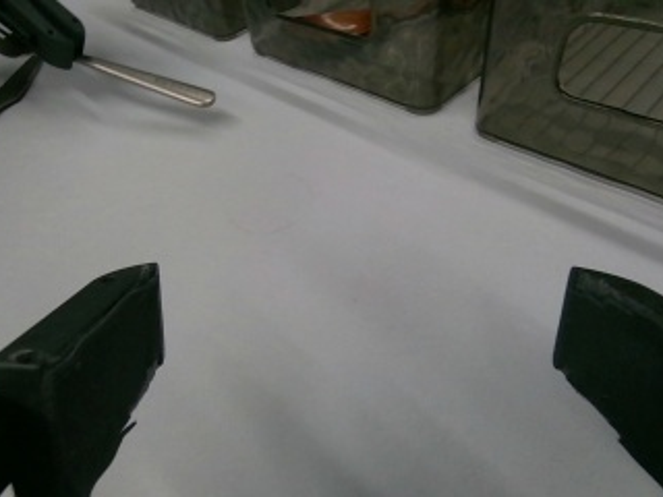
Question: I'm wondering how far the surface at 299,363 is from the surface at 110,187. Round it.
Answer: I get 15 cm.

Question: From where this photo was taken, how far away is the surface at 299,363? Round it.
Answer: It's 15 cm away.

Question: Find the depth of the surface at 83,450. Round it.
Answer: I'd estimate 6 cm.

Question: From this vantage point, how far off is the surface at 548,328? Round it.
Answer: Somewhere near 15 cm.

